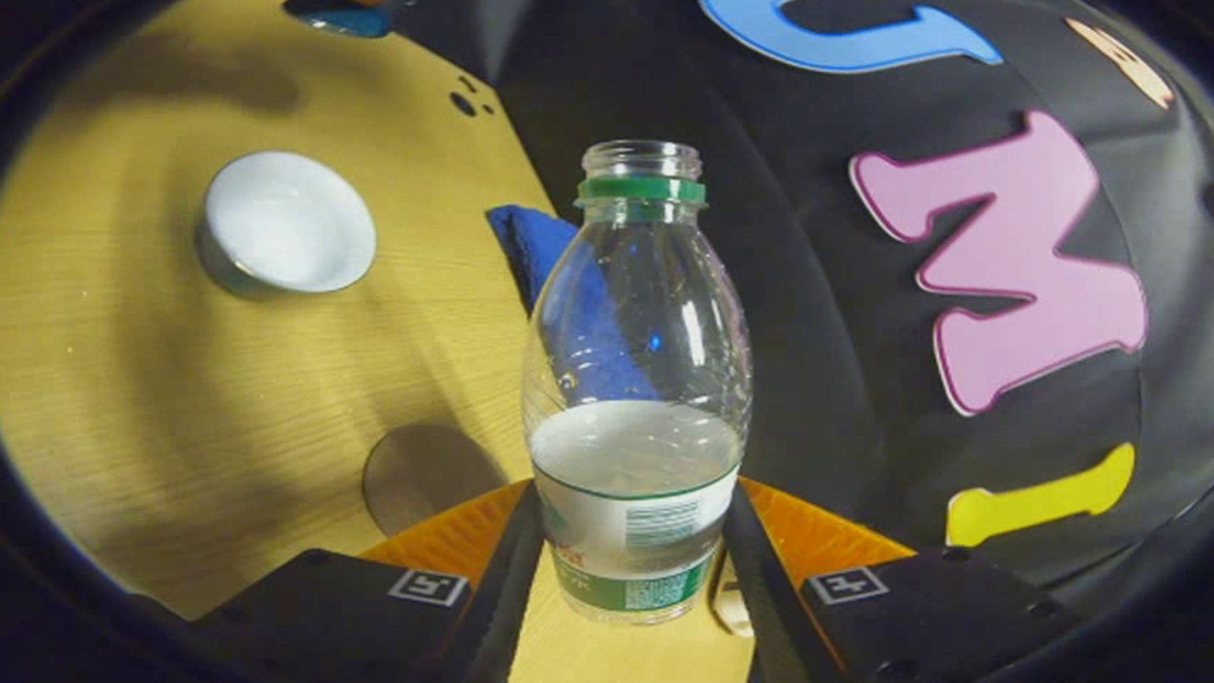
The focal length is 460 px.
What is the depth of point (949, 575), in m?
0.066
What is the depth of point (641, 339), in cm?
10.1
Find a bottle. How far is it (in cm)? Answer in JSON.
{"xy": [640, 381], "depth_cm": 10.1}
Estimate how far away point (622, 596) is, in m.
0.122
